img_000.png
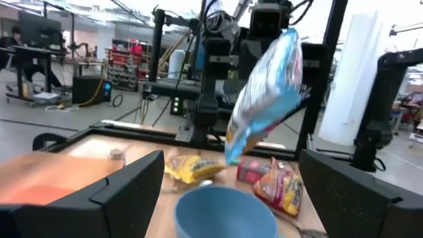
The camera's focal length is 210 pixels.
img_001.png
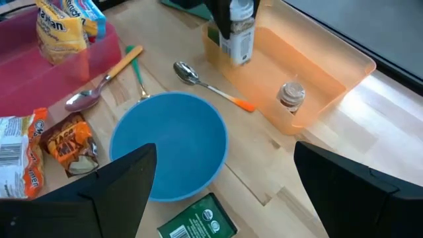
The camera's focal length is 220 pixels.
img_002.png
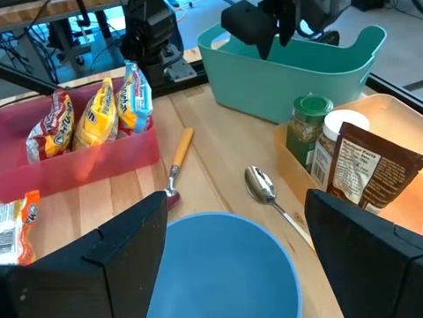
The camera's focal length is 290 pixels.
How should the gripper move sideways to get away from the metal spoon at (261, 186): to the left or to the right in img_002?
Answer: left
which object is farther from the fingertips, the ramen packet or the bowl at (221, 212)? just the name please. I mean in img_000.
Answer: the ramen packet
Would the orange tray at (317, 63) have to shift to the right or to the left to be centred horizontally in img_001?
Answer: left
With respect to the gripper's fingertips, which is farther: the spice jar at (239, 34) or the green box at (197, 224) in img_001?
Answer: the spice jar
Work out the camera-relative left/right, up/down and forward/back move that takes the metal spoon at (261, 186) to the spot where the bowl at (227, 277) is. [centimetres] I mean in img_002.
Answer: left by 4.6 centimeters / down by 8.4 centimeters / back by 7.9 centimeters
